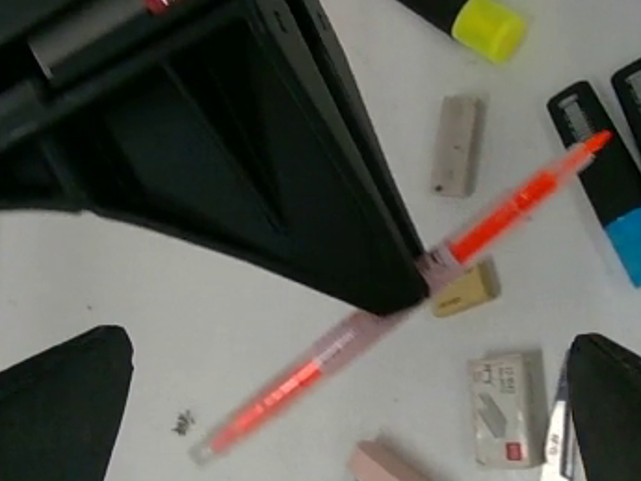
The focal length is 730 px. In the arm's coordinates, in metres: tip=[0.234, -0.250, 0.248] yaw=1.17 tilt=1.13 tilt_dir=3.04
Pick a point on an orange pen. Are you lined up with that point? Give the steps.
Orange pen: pixel (456, 253)
Going straight down, the gripper lands at: (619, 369)
Offset right in the image: about 0.010 m (as if seen from straight overhead; perspective puts the point's pixel left of the landing spot)
Offset up in the image: about 0.024 m
Image right, in the arm's axes = (cos(yaw), sin(yaw)) = (cos(1.17), sin(1.17)) = (0.390, 0.921)
Image up, in the arm's axes = (-sin(yaw), cos(yaw)) = (-0.921, 0.390)
Move = offset right * image right + offset up * image up = 0.010 * (0.390, 0.921) + 0.024 * (-0.921, 0.390) = (-0.018, 0.019) m
Goal = tip + move = (0.234, -0.250) + (-0.018, 0.019) = (0.216, -0.231) m
Length of the move = sqrt((-0.018)^2 + 0.019^2) = 0.026 m
Lined up (within 0.02 m)? 0.026 >= 0.02, so no
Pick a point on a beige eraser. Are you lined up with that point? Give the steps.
Beige eraser: pixel (476, 288)
Going straight down, the gripper lands at: (619, 369)
Offset right in the image: about -0.068 m
Offset up in the image: about 0.042 m
Image right, in the arm's axes = (cos(yaw), sin(yaw)) = (cos(1.17), sin(1.17)) = (0.390, 0.921)
Image up, in the arm's axes = (-sin(yaw), cos(yaw)) = (-0.921, 0.390)
Move = offset right * image right + offset up * image up = -0.068 * (0.390, 0.921) + 0.042 * (-0.921, 0.390) = (-0.065, -0.046) m
Goal = tip + move = (0.234, -0.250) + (-0.065, -0.046) = (0.169, -0.296) m
Length of the move = sqrt((-0.065)^2 + (-0.046)^2) = 0.080 m
Lined up (within 0.02 m)? 0.080 >= 0.02, so no
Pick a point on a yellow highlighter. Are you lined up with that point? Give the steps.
Yellow highlighter: pixel (480, 21)
Going straight down, the gripper lands at: (619, 369)
Offset right in the image: about -0.057 m
Offset up in the image: about 0.182 m
Image right, in the arm's axes = (cos(yaw), sin(yaw)) = (cos(1.17), sin(1.17)) = (0.390, 0.921)
Image up, in the arm's axes = (-sin(yaw), cos(yaw)) = (-0.921, 0.390)
Move = offset right * image right + offset up * image up = -0.057 * (0.390, 0.921) + 0.182 * (-0.921, 0.390) = (-0.190, 0.018) m
Goal = tip + move = (0.234, -0.250) + (-0.190, 0.018) = (0.044, -0.232) m
Length of the move = sqrt((-0.190)^2 + 0.018^2) = 0.191 m
Lined up (within 0.02 m)? 0.191 >= 0.02, so no
